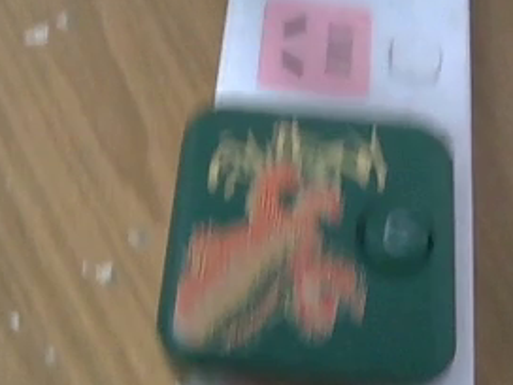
What width must the gripper clear to close on the pink outlet at [315, 51]? In centimetres, please. Answer in a sentence.
=> It's about 3.3 centimetres across.
